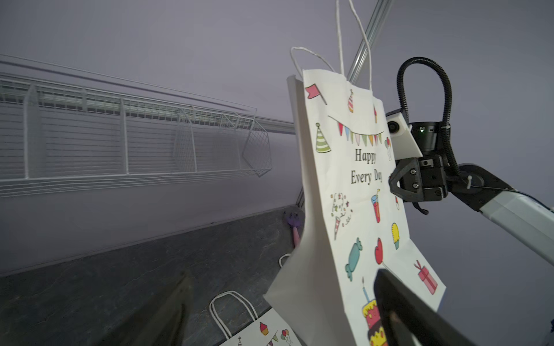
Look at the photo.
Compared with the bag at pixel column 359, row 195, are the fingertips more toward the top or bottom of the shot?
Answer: The fingertips are closer to the bottom edge than the bag at pixel column 359, row 195.
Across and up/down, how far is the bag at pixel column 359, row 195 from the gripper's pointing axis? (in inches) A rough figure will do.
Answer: It's 3 in right and 1 in down in the gripper's frame.
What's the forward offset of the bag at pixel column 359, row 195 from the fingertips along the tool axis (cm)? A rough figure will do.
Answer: 11 cm ahead.
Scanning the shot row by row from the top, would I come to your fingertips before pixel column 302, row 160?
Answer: No.
